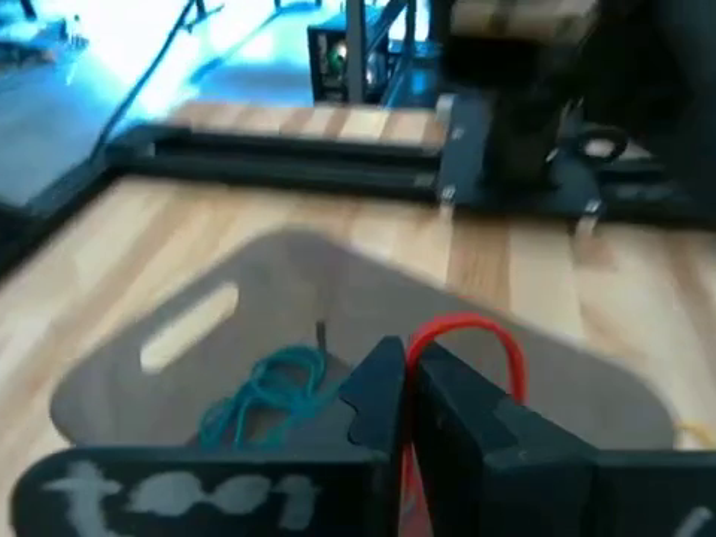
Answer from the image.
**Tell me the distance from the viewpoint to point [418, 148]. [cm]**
Around 43.4 centimetres

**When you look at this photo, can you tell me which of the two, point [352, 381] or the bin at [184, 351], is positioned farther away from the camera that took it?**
The bin at [184, 351]

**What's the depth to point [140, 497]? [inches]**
Around 1.4 inches

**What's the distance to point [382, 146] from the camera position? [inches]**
Around 17.4 inches

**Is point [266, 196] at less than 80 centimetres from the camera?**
Yes

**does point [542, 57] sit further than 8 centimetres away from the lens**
Yes

